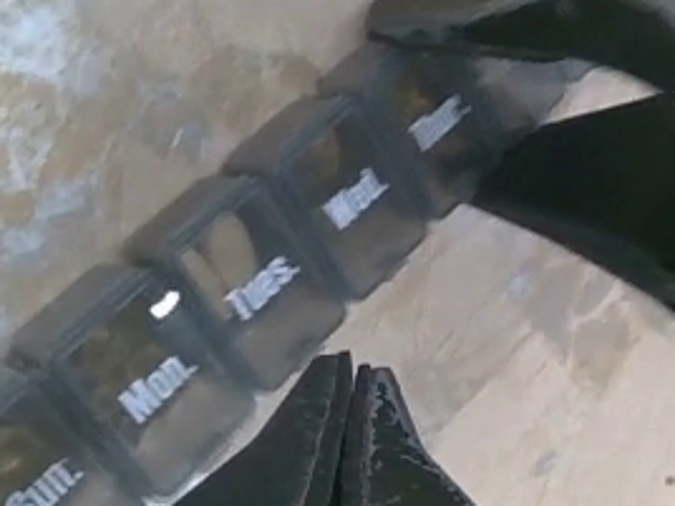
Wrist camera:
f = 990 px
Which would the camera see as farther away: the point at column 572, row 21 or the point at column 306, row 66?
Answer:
the point at column 306, row 66
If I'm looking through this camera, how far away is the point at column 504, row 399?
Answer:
27.1 cm
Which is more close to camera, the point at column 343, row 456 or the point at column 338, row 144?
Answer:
the point at column 343, row 456
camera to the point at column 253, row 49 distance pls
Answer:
21.8 cm
